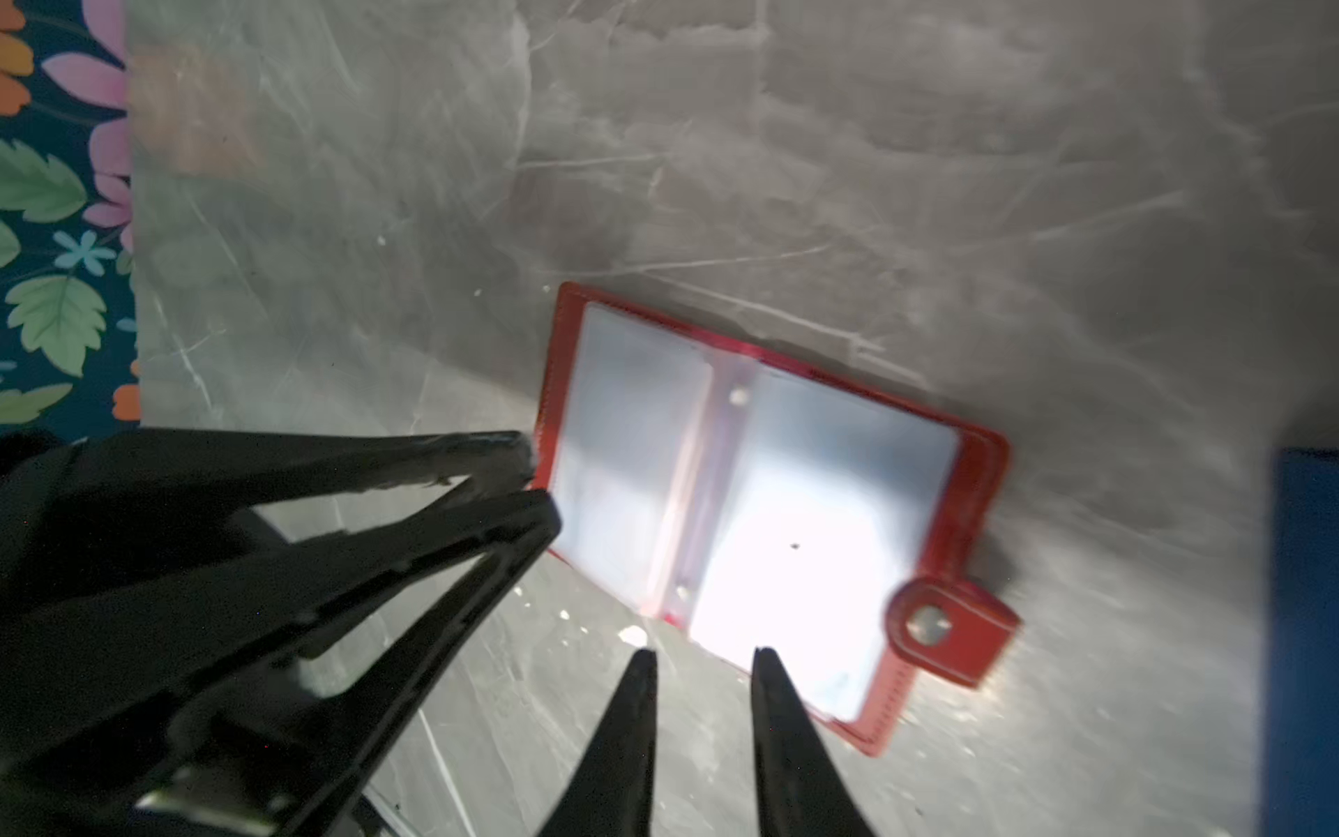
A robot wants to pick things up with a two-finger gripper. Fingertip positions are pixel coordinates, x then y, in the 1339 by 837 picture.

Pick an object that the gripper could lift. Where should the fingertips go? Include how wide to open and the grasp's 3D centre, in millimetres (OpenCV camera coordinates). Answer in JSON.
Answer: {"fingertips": [[874, 677], [1011, 511]], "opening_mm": 63, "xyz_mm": [72, 52, 136]}

